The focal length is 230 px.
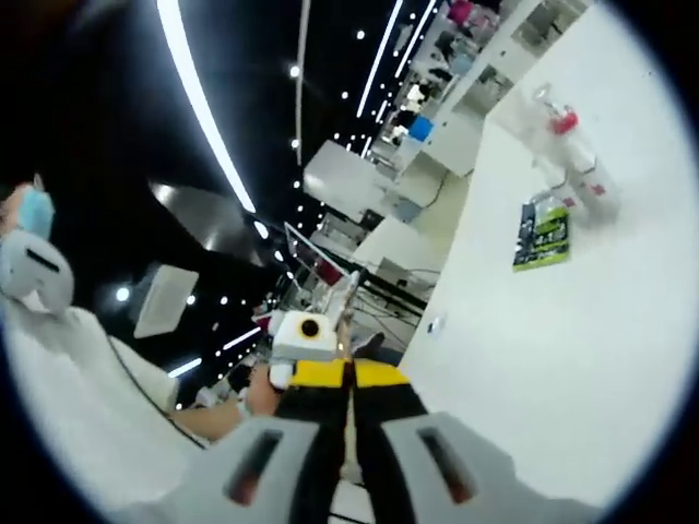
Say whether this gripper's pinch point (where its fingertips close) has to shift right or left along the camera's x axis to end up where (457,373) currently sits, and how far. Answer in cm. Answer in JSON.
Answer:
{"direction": "right", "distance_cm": 15.8}

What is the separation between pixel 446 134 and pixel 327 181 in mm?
2717

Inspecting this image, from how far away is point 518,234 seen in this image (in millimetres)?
323

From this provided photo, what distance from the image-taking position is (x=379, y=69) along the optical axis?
12.901ft

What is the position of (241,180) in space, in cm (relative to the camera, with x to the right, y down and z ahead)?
(-137.6, -99.2, 254.5)

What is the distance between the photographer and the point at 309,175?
14.396ft

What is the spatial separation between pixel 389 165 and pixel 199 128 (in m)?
3.206

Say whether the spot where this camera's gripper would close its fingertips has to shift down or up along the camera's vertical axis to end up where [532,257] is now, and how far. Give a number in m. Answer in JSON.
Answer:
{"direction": "up", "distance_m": 0.058}

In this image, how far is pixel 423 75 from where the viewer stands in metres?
3.746

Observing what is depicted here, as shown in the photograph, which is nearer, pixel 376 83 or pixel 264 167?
pixel 264 167

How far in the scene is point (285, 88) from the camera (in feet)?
8.199

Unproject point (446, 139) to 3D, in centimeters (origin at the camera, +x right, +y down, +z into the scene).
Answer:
(110.6, -139.3, 223.2)

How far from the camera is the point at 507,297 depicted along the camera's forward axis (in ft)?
0.951

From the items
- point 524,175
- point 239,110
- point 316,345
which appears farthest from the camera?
point 239,110

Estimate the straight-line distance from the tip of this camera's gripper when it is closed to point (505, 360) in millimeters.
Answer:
231

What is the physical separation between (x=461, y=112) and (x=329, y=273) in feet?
7.902

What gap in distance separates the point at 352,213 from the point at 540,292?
4638 mm

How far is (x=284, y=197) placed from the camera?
4619mm

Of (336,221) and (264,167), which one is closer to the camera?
(264,167)

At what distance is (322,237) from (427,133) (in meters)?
3.135

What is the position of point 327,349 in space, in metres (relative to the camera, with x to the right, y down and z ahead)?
(-0.027, 0.104, 0.247)

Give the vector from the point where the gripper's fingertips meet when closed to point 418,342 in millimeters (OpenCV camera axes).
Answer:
(142, 133, 350)

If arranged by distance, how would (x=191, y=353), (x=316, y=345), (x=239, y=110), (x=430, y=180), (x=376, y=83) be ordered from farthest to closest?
(x=376, y=83) → (x=191, y=353) → (x=430, y=180) → (x=239, y=110) → (x=316, y=345)

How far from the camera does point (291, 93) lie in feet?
8.738

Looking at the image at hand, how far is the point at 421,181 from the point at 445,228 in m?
1.229

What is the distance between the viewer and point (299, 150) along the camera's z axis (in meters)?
3.959

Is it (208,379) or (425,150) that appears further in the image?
(208,379)
